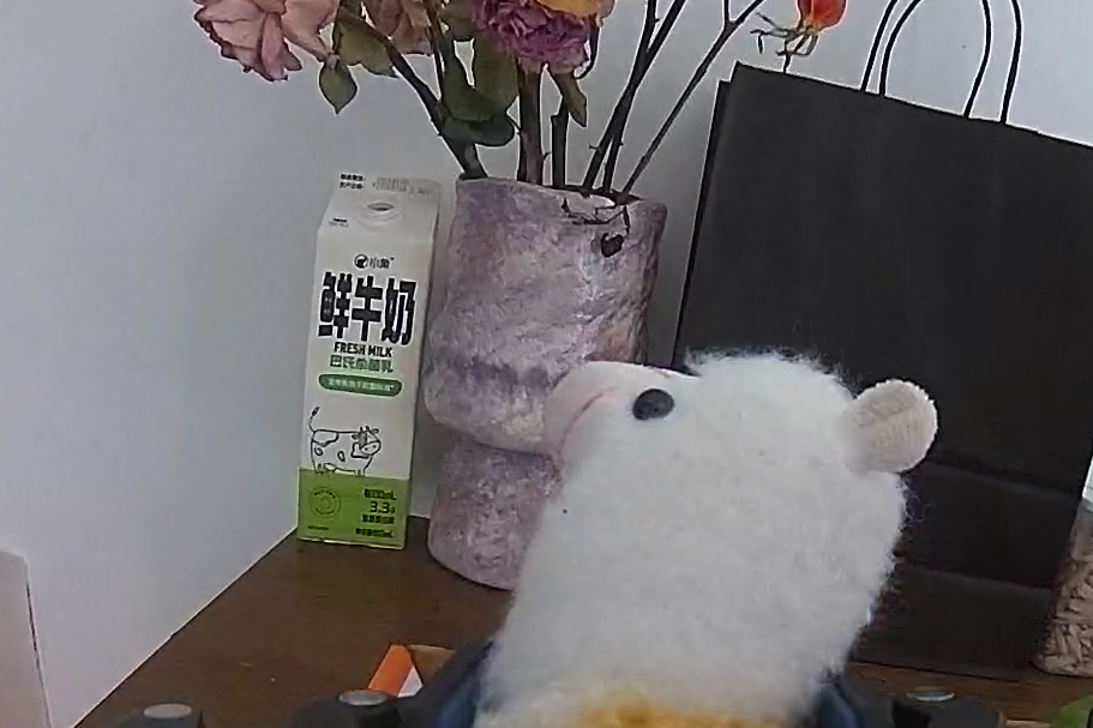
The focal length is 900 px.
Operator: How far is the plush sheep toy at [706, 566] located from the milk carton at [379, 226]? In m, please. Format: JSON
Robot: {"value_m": 0.440}
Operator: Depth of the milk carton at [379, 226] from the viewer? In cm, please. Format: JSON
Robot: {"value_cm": 50.3}
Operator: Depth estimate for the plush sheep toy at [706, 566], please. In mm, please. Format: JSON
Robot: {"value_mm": 121}
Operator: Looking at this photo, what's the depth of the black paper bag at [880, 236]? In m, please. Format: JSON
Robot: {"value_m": 0.475}
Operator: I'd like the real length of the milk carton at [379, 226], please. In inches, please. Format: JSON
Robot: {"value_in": 9.0}
